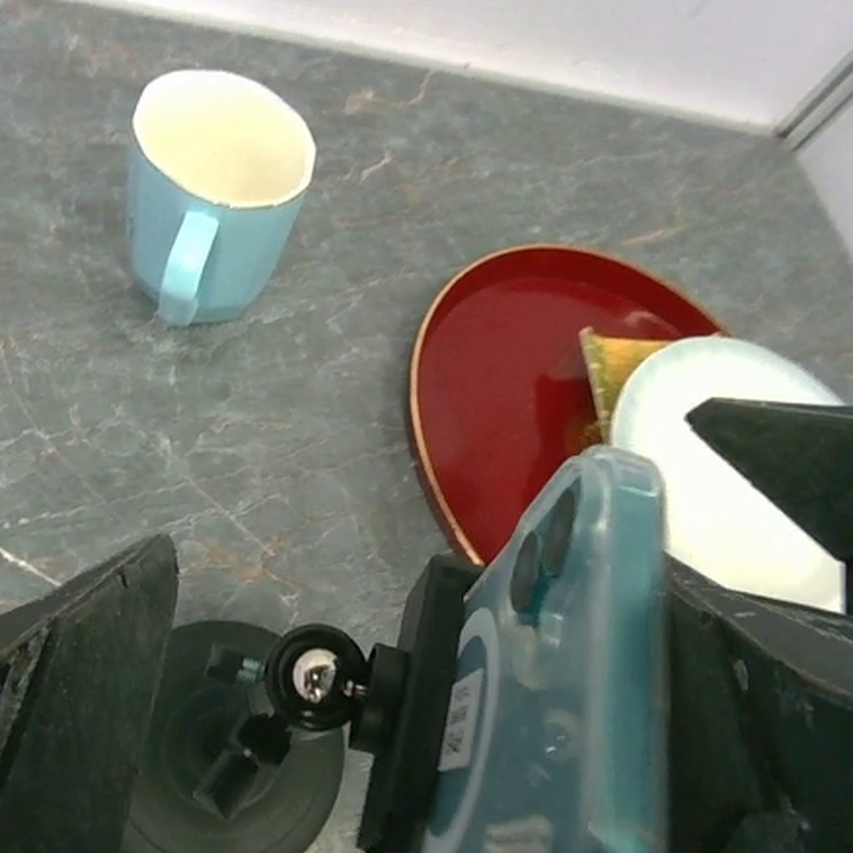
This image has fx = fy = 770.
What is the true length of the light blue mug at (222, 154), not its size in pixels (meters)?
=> 0.121
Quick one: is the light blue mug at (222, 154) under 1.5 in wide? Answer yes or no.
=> No
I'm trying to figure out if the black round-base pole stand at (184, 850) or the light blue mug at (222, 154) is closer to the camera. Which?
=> black round-base pole stand
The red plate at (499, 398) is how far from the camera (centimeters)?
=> 48.4
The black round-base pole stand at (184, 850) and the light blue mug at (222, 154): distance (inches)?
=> 12.5
